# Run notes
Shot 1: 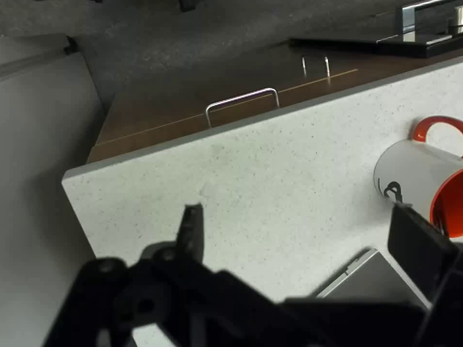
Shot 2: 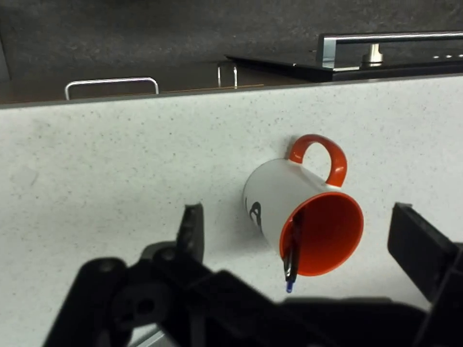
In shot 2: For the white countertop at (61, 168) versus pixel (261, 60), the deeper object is pixel (261, 60).
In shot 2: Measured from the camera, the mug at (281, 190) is 32.8 cm away.
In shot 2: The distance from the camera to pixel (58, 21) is 105.3 cm.
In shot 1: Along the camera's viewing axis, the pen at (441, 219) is 37.2 cm out.
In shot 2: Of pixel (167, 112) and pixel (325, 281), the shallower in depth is pixel (167, 112).
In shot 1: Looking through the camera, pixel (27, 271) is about 42.0 cm away.
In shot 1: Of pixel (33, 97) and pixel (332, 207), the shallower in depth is pixel (332, 207).
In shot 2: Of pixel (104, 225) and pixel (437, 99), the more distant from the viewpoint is pixel (437, 99).
